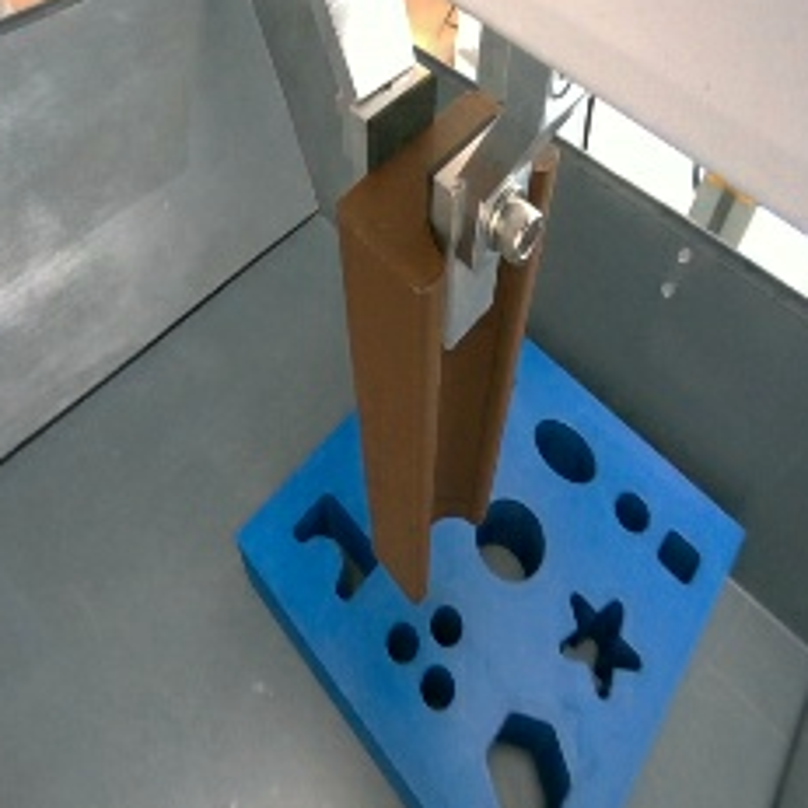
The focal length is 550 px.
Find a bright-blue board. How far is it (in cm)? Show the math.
Pixel: (610, 547)
Edge pixels: (366, 744), (641, 446)
Size in the image = sqrt((641 - 366)**2 + (744 - 446)**2) = 405 px
Physical size ~ 22.9 cm
Depth = focal length * physical size / size in the image = 550 * 22.9 / 405 = 31.1 cm
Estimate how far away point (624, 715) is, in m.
0.29
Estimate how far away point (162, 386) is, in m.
0.44
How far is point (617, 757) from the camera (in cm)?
28.2
